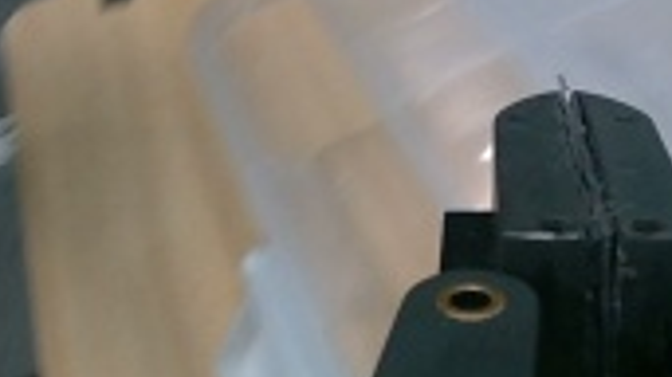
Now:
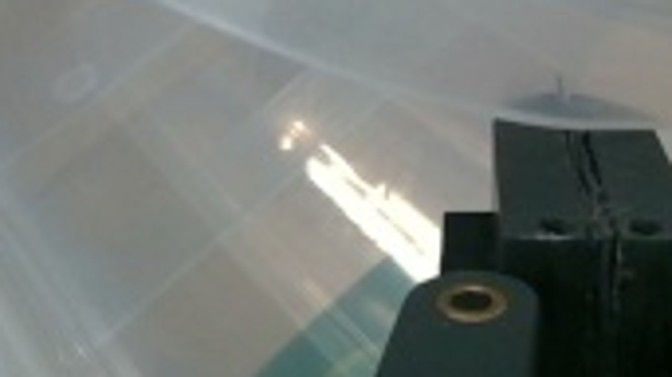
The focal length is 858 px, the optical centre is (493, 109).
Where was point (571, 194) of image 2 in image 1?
on the gripper
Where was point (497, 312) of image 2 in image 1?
on the gripper
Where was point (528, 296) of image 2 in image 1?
on the gripper
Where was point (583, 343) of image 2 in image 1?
on the gripper
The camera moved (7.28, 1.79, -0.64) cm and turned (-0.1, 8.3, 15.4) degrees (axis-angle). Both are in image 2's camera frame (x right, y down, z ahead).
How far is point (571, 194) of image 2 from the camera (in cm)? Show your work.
Match in image 1: it moves with the camera, so can't triangulate
Depth: about 8.8 cm
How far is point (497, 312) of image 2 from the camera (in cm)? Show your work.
Match in image 1: it moves with the camera, so can't triangulate
Depth: about 7.1 cm
